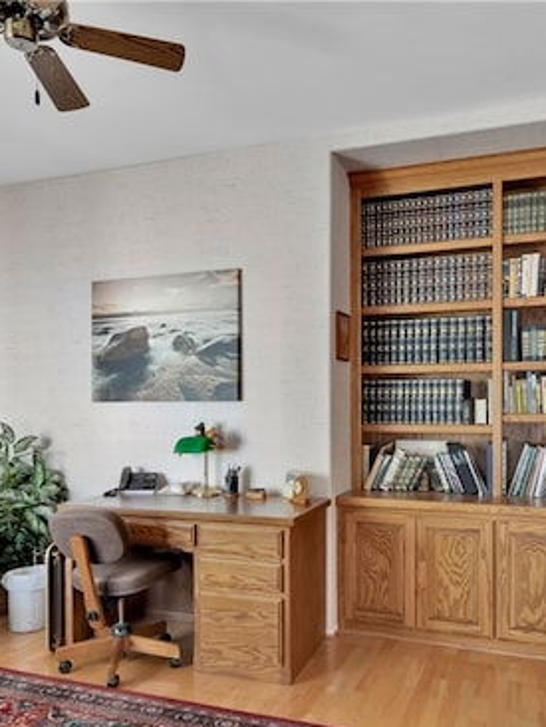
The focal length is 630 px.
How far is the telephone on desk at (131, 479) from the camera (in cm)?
378.5
